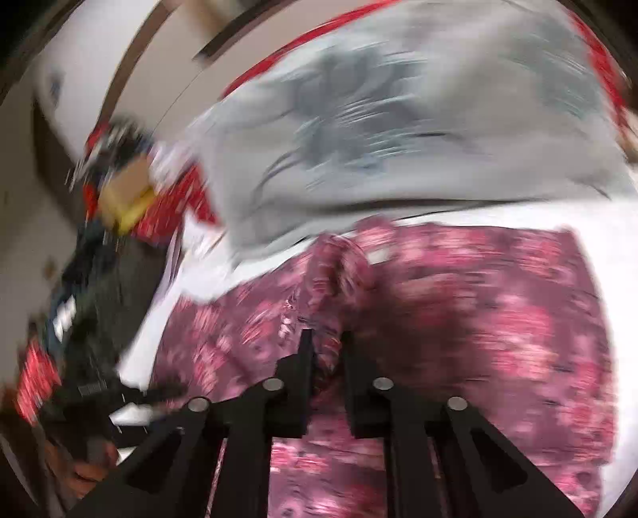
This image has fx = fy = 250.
- closest between the point at (433, 275) and the point at (238, 367): The point at (433, 275)
- the point at (363, 90) camera depth: 8.1 inches
- depth reading for the point at (317, 169): 10.4 inches
- estimated depth of the point at (144, 279): 21.6 inches
- range the point at (238, 367) to the point at (317, 169): 9.0 inches
